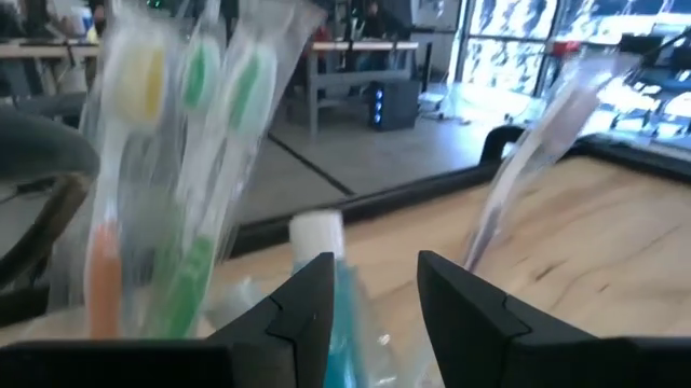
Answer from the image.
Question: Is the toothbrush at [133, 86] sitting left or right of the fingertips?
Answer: Left.

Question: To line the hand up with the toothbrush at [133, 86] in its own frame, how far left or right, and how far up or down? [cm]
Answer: 8.1 cm left, then 5.1 cm up.

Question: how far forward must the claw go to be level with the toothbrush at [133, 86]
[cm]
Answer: 2.3 cm.

